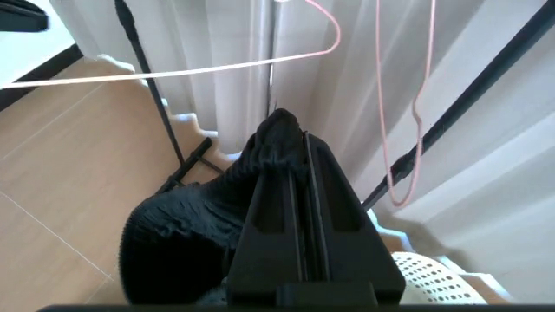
am i right that the surface at 511,193 is further from camera than the surface at 501,257 Answer: No
Tell me the distance from the viewpoint to the surface at 81,89. [centimeters] Answer: Maybe 161.3cm.
Distance between the surface at 161,165 and the surface at 501,257 please
[centimeters] Answer: Best guess: 147.8cm.
Depth reading at the surface at 158,166? [centimeters] Answer: 140.7cm.
